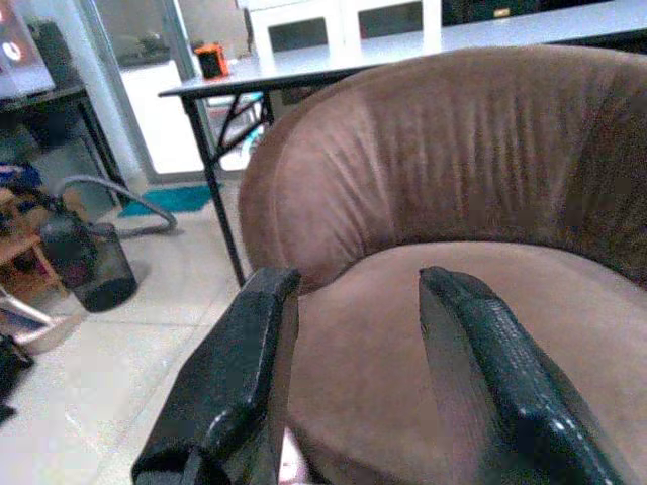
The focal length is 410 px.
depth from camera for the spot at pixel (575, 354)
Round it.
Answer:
Approximately 22 inches.
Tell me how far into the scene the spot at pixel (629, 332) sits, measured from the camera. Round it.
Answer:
Approximately 24 inches.
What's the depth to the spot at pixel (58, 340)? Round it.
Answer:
Approximately 54 inches.
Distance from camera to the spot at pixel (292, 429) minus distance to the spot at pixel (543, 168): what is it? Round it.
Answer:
Approximately -6 inches.
